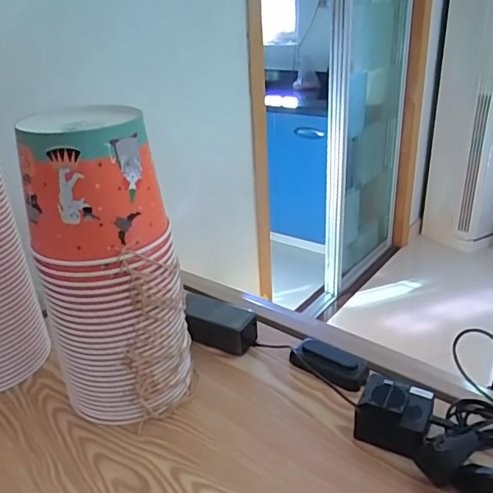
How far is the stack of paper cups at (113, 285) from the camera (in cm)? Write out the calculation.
Opposite edges: (71, 109), (142, 421)
True span ≈ 37.7 cm
Span in the image = √((142 - 71)² + (421 - 109)²) = 320 px
Focal length ≈ 490 px
Distance = focal length × true span / span in the image = 490 × 37.7 / 320 = 57.7 cm
